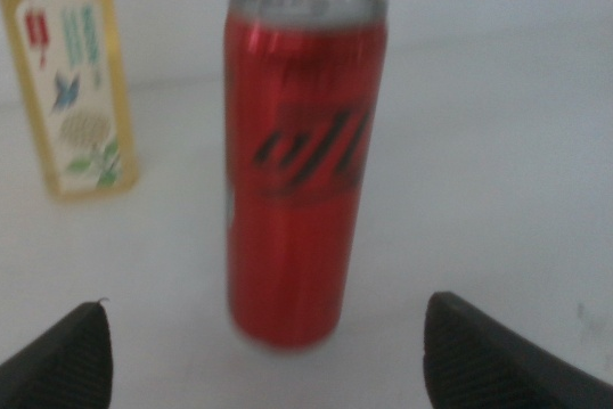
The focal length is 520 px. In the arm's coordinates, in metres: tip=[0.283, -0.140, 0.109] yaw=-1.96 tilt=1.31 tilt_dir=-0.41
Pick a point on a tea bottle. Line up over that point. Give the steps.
Tea bottle: at (79, 96)
Spot straight below the gripper: below the image
Gap right in the image ≈ -0.100 m
Gap up in the image ≈ 0.201 m
Image right, in the arm's axes = (cos(yaw), sin(yaw)) = (cos(-1.96), sin(-1.96)) = (-0.379, -0.925)
Image up, in the arm's axes = (-sin(yaw), cos(yaw)) = (0.925, -0.379)
Move = gap right * image right + gap up * image up = -0.100 * (-0.379, -0.925) + 0.201 * (0.925, -0.379) = (0.224, 0.016) m
New position = tip + move = (0.283, -0.140) + (0.224, 0.016) = (0.507, -0.124) m
Length of the move = sqrt(0.224^2 + 0.016^2) = 0.225 m
Lined up already (within 0.02 m)? 0.225 >= 0.02, so no
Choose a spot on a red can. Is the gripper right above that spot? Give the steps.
Red can: at (304, 170)
Spot straight below the gripper: below the image
Gap right in the image ≈ 0.015 m
Gap up in the image ≈ 0.073 m
Image right, in the arm's axes = (cos(yaw), sin(yaw)) = (cos(-1.96), sin(-1.96)) = (-0.379, -0.925)
Image up, in the arm's axes = (-sin(yaw), cos(yaw)) = (0.925, -0.379)
Move = gap right * image right + gap up * image up = 0.015 * (-0.379, -0.925) + 0.073 * (0.925, -0.379) = (0.062, -0.042) m
New position = tip + move = (0.283, -0.140) + (0.062, -0.042) = (0.345, -0.182) m
Length of the move = sqrt(0.062^2 + (-0.042)^2) = 0.075 m
Lined up (within 0.02 m)? 0.075 >= 0.02, so no
